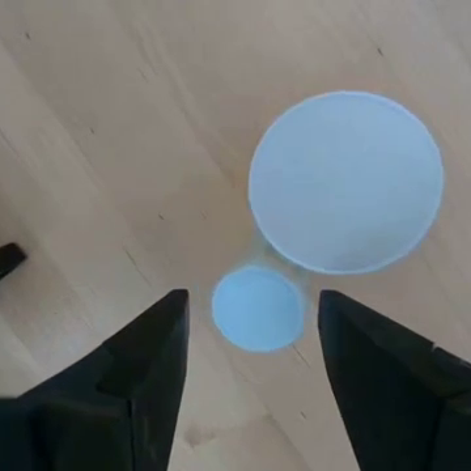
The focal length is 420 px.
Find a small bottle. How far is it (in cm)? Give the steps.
Pixel: (257, 310)
Edges: (212, 308), (304, 308)
Apparent span = 304 - 212 = 92 px
True span ≈ 2.6 cm
Distance = focal length * true span / apparent span = 420 * 2.6 / 92 = 11.9 cm
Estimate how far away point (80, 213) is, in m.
0.195
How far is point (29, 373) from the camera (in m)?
0.228
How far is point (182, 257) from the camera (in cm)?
18.9
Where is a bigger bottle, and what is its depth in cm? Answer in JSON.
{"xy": [347, 182], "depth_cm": 10.1}
